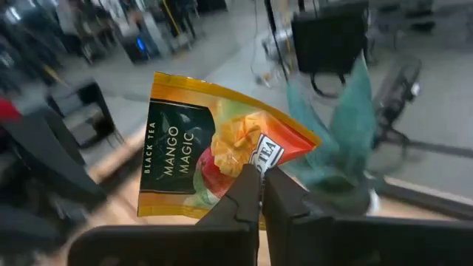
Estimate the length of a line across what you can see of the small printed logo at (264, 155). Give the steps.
Real span ≈ 1.1 cm
Edge pixels: (255, 150), (276, 163)
Span in the image = √((276 - 255)² + (163 - 150)²) = 25 px
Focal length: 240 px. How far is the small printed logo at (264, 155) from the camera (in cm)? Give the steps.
Distance from the camera = focal length · real span / span in the image = 240 · 1.1 / 25 = 10.6 cm
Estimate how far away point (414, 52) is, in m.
2.12
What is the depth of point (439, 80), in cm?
174.0
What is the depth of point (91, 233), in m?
0.03
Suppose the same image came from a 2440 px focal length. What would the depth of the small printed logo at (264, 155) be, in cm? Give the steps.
Distance from the camera = focal length · real span / span in the image = 2440 · 1.1 / 25 = 107.4 cm
